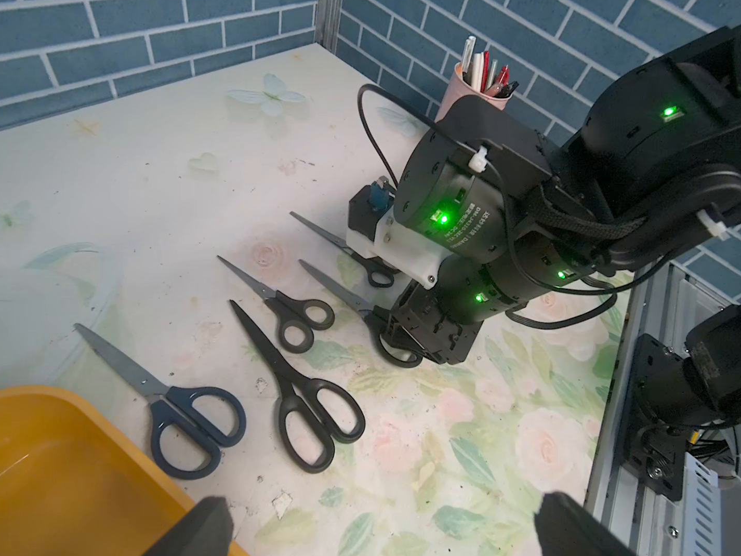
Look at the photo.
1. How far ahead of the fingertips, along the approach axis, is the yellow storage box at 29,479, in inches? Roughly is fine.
Depth-wise, along the approach, the yellow storage box at 29,479 lies in front of the fingers by 4 in.
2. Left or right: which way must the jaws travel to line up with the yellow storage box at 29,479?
Relative to the gripper, the yellow storage box at 29,479 is on the left.
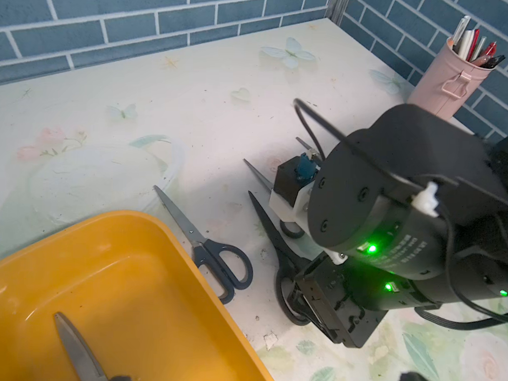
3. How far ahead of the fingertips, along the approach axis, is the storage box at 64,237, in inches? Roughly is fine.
Depth-wise, along the approach, the storage box at 64,237 lies in front of the fingers by 6 in.
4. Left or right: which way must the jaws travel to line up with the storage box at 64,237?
Relative to the gripper, the storage box at 64,237 is on the left.
